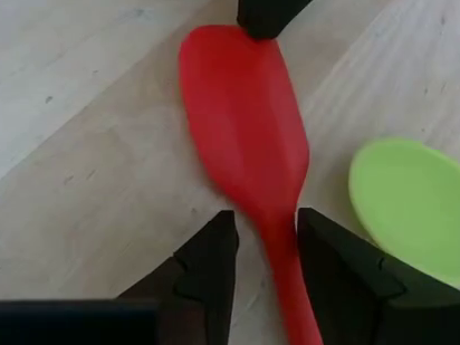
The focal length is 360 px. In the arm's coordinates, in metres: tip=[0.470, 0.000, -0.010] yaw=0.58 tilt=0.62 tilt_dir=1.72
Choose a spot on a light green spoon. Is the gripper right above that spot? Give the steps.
Light green spoon: at (424, 210)
Where the gripper would land: (262, 220)
Gap right in the image ≈ 0.040 m
Gap up in the image ≈ 0.003 m
Image right, in the arm's axes = (cos(yaw), sin(yaw)) = (cos(0.58), sin(0.58)) = (0.836, 0.548)
Image up, in the arm's axes = (-sin(yaw), cos(yaw)) = (-0.548, 0.836)
Move = gap right * image right + gap up * image up = 0.040 * (0.836, 0.548) + 0.003 * (-0.548, 0.836) = (0.032, 0.024) m
Target = tip + move = (0.470, 0.000) + (0.032, 0.024) = (0.502, 0.024) m
Distance to move = sqrt(0.032^2 + 0.024^2) = 0.040 m
Lined up (within 0.02 m)? 0.040 >= 0.02, so no
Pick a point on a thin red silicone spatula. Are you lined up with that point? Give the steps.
Thin red silicone spatula: at (246, 127)
Where the gripper would land: (262, 220)
Gap right in the image ≈ -0.012 m
Gap up in the image ≈ 0.023 m
Image right, in the arm's axes = (cos(yaw), sin(yaw)) = (cos(0.58), sin(0.58)) = (0.836, 0.548)
Image up, in the arm's axes = (-sin(yaw), cos(yaw)) = (-0.548, 0.836)
Move = gap right * image right + gap up * image up = -0.012 * (0.836, 0.548) + 0.023 * (-0.548, 0.836) = (-0.023, 0.013) m
Target = tip + move = (0.470, 0.000) + (-0.023, 0.013) = (0.447, 0.013) m
Distance to move = sqrt((-0.023)^2 + 0.013^2) = 0.026 m
Lined up (within 0.02 m)? 0.026 >= 0.02, so no
